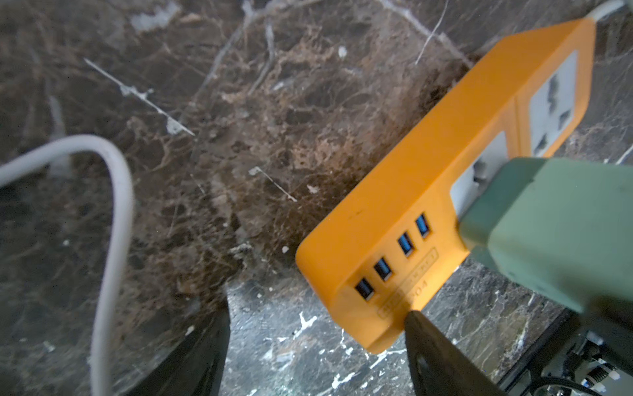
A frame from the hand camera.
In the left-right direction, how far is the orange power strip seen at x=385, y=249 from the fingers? right: 0.026 meters
